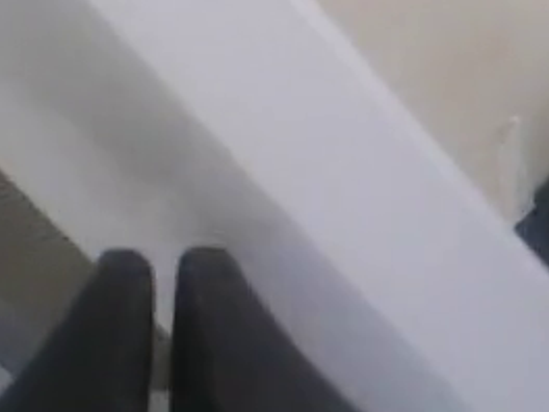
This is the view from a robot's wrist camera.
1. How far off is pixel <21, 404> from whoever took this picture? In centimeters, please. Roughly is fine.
Close to 8 cm.
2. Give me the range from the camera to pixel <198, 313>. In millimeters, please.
It's 102 mm away.
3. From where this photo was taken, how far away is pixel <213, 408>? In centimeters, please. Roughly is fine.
Approximately 9 cm.
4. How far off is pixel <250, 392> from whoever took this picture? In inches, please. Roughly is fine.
The camera is 3 in from pixel <250, 392>.
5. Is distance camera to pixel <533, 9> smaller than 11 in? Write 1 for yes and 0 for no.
0
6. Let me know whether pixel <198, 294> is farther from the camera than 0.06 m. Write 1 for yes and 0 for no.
1
